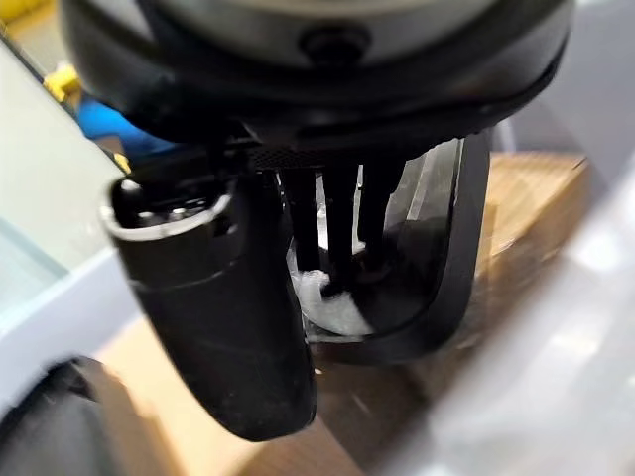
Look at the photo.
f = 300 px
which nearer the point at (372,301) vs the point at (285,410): The point at (285,410).
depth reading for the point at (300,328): 0.08 m.
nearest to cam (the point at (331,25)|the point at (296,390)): The point at (331,25).
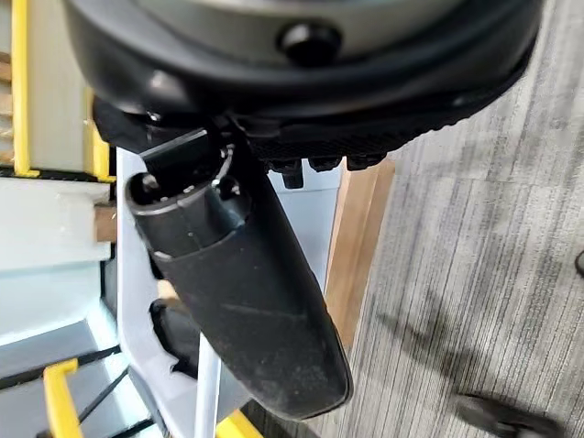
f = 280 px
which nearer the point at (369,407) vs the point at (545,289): The point at (545,289).
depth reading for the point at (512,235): 0.52 m.
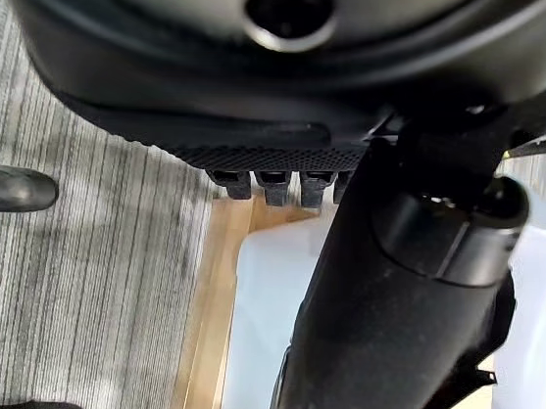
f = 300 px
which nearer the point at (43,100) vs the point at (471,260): The point at (471,260).
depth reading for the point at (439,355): 0.07 m.
